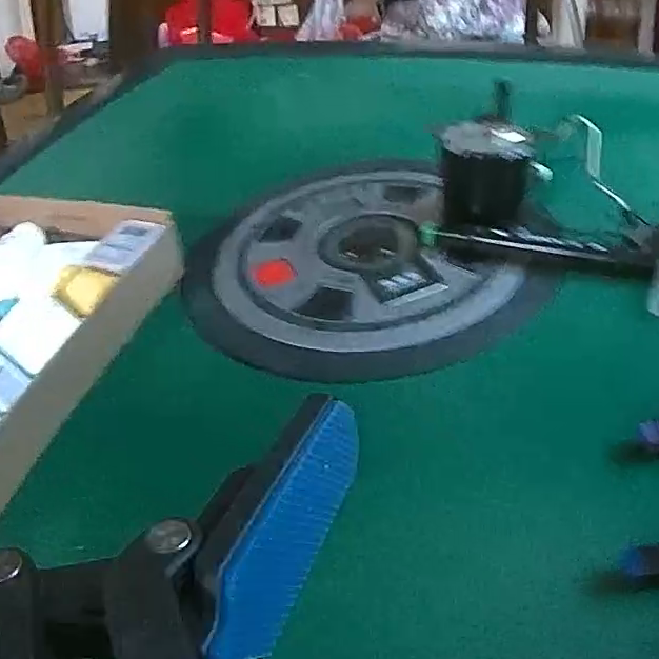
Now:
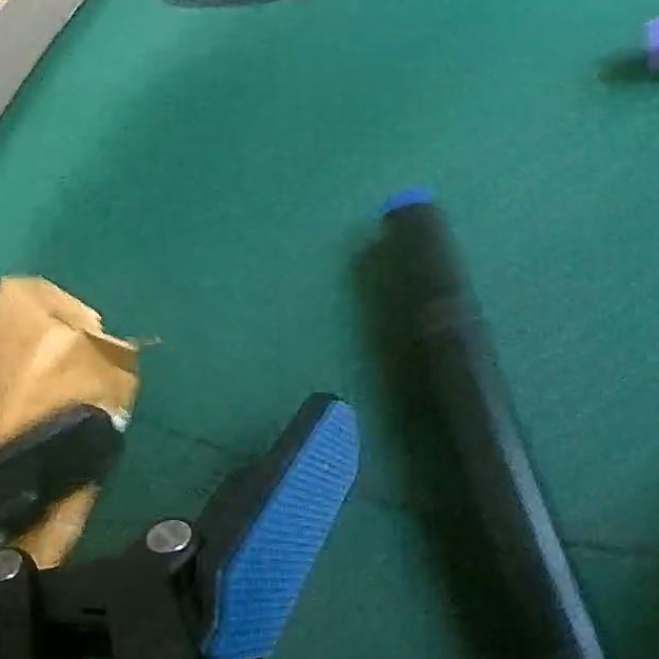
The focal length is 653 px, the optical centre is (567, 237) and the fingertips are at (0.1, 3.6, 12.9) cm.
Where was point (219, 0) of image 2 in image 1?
[283, 371]
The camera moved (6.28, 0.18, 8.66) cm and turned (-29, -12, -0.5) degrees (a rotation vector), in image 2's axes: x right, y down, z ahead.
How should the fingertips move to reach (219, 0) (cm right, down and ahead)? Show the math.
Match in image 1: (283, 371)
Lens distortion: too large to triangulate
Depth by eye ≈ 20.7 cm
Right of the camera ≈ -13.0 cm
Down from the camera ≈ -8.9 cm
From the fingertips = (right, down, depth) − fingertips = (-13.0, -8.9, 20.7) − (0.1, 3.6, 12.9) = (-13.1, -12.5, 7.8) cm
Between the fingers? no
